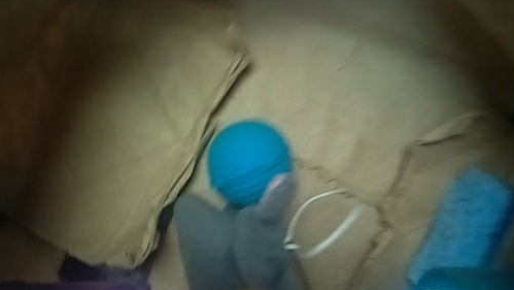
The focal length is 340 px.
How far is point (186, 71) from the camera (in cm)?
18.2
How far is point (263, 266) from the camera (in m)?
0.141
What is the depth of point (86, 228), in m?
0.183
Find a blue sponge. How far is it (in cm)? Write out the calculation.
Pixel: (465, 224)
Edge pixels: (434, 220), (498, 251)
Apparent span = sqrt((498 - 434)**2 + (251 - 220)**2) = 71 px
Actual span ~ 3.2 cm
Depth = focal length * actual span / apparent span = 340 * 3.2 / 71 = 15.3 cm
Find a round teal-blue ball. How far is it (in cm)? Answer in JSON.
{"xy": [248, 161], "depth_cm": 14.9}
